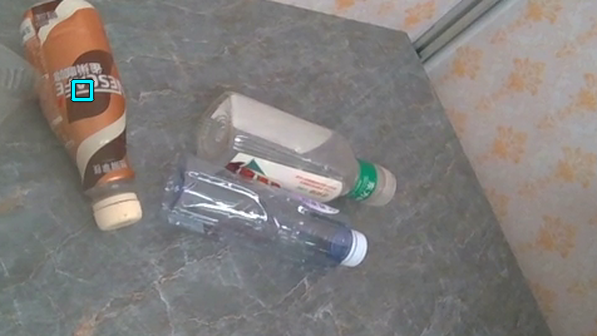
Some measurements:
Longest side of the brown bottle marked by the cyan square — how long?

around 6.5 inches

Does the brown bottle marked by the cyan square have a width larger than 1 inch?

yes

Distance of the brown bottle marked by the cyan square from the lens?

around 13.1 inches

